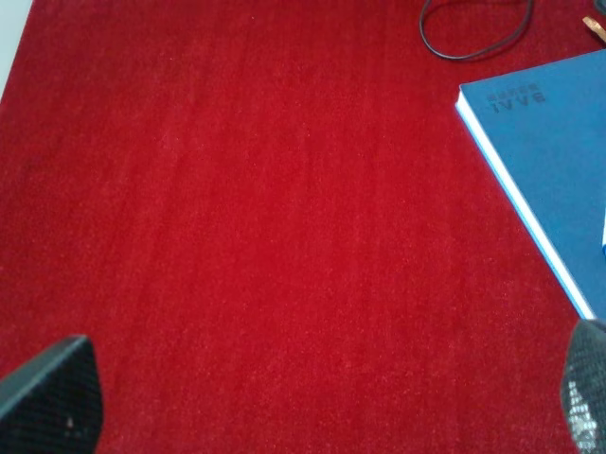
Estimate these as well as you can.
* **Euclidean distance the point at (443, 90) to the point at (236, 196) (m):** 0.18
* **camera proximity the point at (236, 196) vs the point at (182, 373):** point at (182, 373)
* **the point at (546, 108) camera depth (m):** 0.42
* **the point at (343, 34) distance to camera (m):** 0.49
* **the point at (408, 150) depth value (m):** 0.43
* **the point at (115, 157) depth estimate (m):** 0.44
